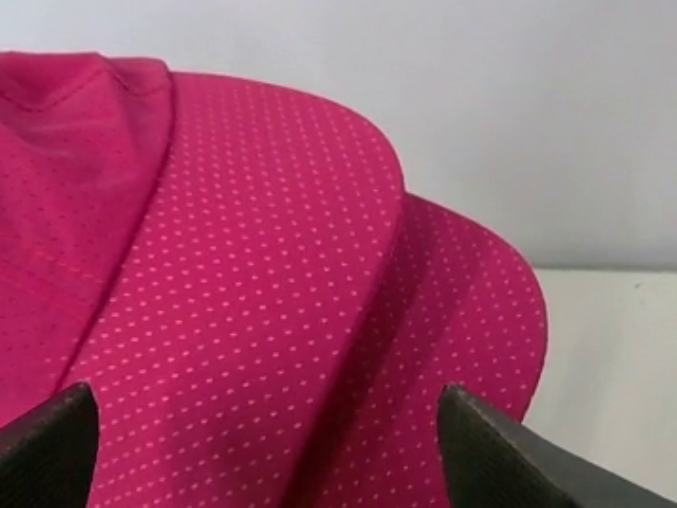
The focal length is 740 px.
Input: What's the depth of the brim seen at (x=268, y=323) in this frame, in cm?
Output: 18.8 cm
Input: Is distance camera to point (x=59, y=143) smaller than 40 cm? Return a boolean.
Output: True
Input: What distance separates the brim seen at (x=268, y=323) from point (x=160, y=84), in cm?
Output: 9.3 cm
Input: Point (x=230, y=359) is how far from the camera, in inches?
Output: 7.3 in
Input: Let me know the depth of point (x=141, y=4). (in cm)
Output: 58.0 cm
